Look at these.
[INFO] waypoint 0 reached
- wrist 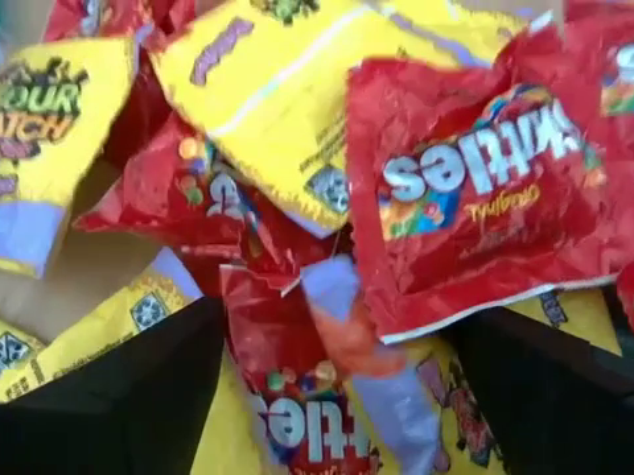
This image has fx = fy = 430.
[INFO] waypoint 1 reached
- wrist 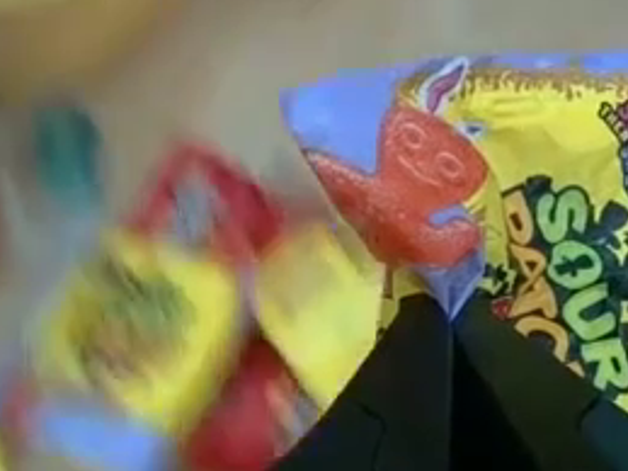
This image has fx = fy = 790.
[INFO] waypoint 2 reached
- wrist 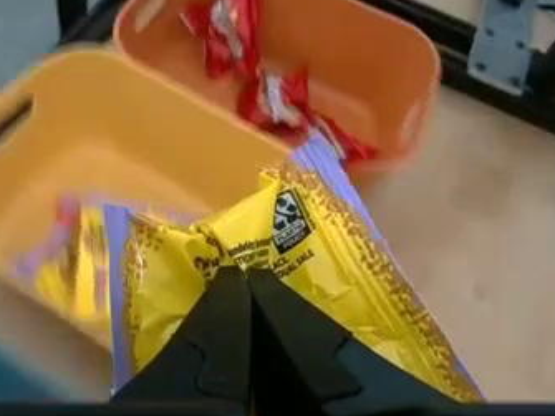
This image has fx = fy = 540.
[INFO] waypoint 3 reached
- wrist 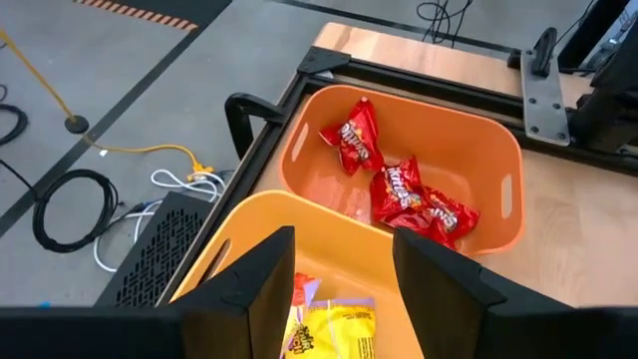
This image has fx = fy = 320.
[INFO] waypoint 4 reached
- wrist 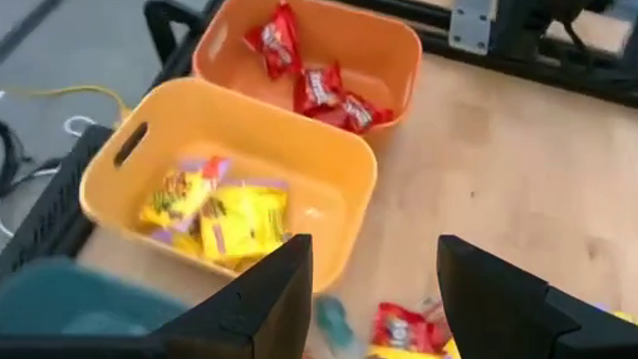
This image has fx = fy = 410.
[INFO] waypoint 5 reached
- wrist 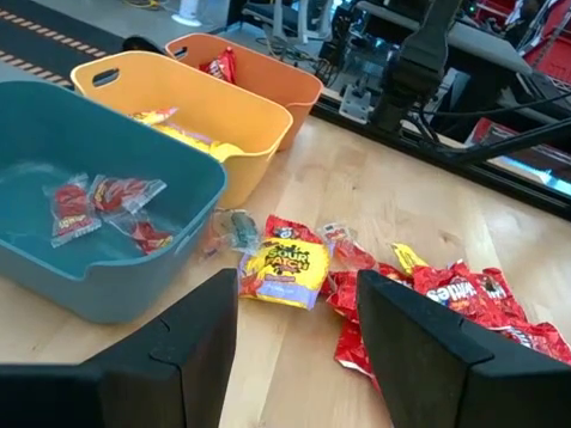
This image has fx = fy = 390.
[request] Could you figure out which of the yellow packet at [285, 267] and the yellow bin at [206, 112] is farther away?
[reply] The yellow bin
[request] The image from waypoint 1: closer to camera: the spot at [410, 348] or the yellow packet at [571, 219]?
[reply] The spot at [410, 348]
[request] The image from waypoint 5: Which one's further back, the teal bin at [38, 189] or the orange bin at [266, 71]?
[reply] The orange bin
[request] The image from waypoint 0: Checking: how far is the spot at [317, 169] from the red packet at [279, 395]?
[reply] 5.3 centimeters
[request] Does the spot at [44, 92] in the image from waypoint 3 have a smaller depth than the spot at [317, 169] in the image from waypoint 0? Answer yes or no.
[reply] No
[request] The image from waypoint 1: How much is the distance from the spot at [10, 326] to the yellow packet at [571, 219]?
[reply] 22.0 centimeters
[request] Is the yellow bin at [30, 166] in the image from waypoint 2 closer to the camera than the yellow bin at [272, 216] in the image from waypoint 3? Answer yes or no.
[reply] No
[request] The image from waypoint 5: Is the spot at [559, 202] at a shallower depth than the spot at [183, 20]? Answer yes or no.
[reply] Yes
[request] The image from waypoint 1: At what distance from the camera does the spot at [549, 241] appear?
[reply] 11.8 centimeters
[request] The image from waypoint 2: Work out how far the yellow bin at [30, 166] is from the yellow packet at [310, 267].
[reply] 26.3 centimeters
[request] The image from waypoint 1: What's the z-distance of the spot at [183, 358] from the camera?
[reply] 25.4 centimeters
